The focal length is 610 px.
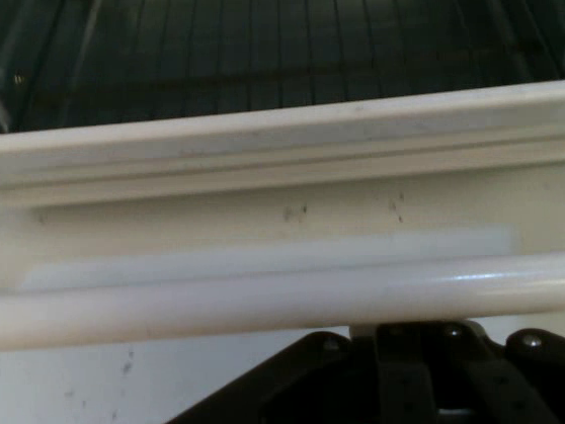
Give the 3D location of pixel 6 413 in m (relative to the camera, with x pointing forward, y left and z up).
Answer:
(0.364, 0.161, -0.118)

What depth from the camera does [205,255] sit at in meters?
0.421

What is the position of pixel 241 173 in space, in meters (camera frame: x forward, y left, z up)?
(0.401, 0.027, 0.025)

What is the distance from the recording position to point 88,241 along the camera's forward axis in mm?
441

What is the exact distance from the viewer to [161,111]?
50.7 centimetres

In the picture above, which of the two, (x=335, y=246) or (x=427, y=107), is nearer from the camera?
(x=427, y=107)

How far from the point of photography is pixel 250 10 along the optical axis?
58.0 cm

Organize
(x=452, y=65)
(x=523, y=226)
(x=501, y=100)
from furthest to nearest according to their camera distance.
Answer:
(x=452, y=65), (x=523, y=226), (x=501, y=100)

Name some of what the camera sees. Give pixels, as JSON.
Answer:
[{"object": "wire rack", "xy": [271, 46]}, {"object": "pale bar", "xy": [291, 303]}]

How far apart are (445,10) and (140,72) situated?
0.276 m

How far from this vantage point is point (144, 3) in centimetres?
60.7

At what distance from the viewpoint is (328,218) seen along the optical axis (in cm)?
42.7

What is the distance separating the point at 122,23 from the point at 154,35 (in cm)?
4.1

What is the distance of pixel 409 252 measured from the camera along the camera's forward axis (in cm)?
40.0

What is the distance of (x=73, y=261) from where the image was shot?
0.431m

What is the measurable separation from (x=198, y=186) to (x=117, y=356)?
0.398 feet

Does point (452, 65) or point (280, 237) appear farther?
point (452, 65)

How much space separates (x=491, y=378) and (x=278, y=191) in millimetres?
342
